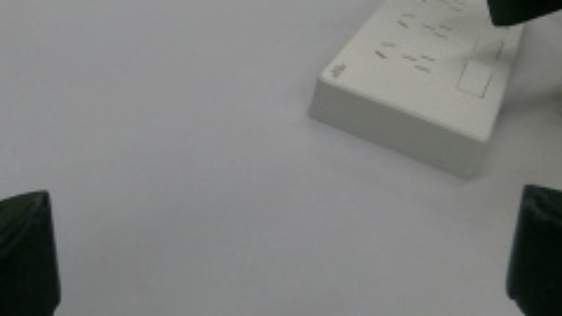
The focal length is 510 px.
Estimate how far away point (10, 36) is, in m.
0.304
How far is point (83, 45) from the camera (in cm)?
30.4
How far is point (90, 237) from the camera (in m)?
0.203
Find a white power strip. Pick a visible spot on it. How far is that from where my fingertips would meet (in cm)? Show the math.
Where the fingertips would meet: pixel (273, 214), depth ≈ 11.4 cm
White power strip: pixel (410, 90), depth ≈ 25.3 cm
Ahead = object depth - fingertip depth = 25.3 - 11.4 = 13.9 cm
Right of the fingertips ≈ 8.1 cm
Down from the fingertips ≈ -5.3 cm
Total distance = sqrt(ahead^2 + right^2 + down^2) = sqrt(13.9^2 + 8.1^2 + (-5.3)^2) = 16.9 cm
